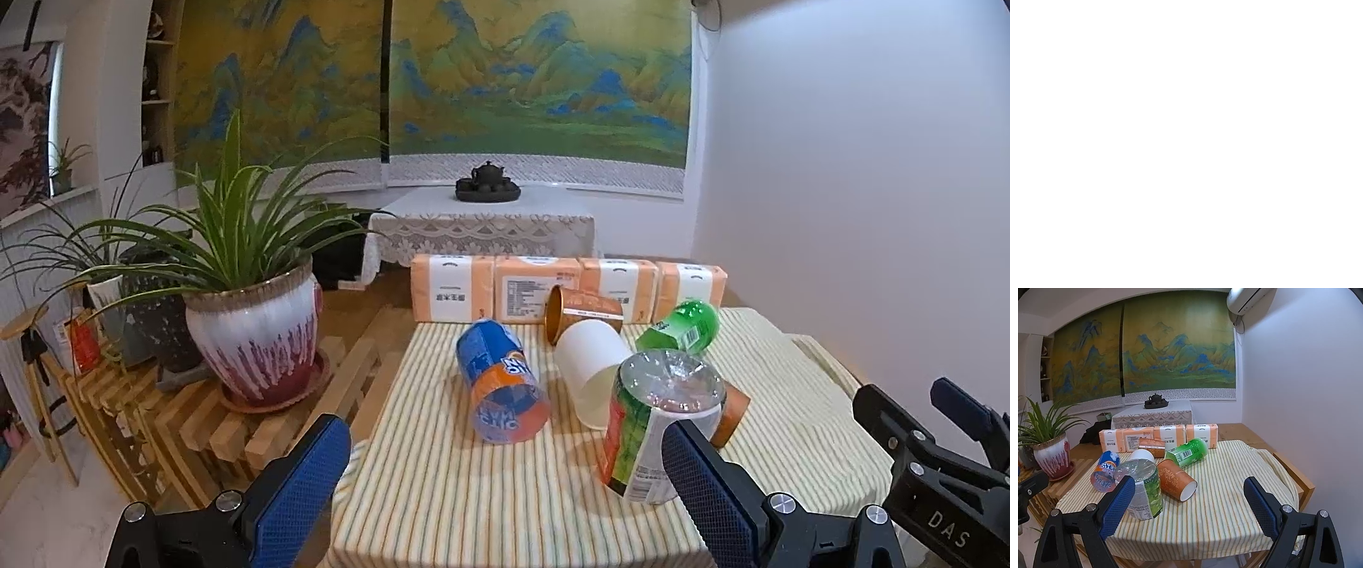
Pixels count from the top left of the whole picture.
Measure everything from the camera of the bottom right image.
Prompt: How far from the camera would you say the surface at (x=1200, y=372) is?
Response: 175.1 cm

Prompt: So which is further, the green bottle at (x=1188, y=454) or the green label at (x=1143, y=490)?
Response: The green bottle

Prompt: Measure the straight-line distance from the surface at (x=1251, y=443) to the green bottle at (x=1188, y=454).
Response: 110.0 cm

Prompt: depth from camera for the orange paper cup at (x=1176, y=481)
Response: 27.6 cm

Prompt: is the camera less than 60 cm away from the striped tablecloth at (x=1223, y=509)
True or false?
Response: True

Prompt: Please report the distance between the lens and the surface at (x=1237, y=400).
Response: 187.3 cm

